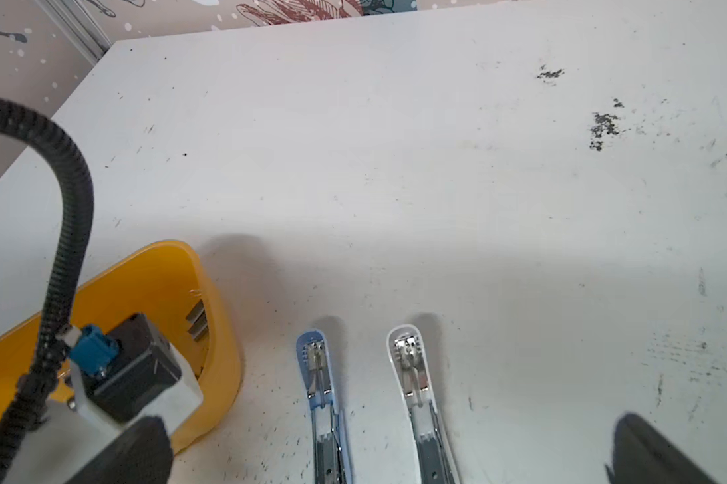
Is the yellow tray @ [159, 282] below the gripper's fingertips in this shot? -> No.
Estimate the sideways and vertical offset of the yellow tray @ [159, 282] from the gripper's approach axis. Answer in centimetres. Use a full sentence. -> The in-plane displacement from the gripper axis to the yellow tray @ [159, 282] amounts to 21.6 centimeters to the left and 18.7 centimeters down.
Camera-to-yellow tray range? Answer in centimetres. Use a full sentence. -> Measured from the camera, the yellow tray is 42.8 centimeters away.
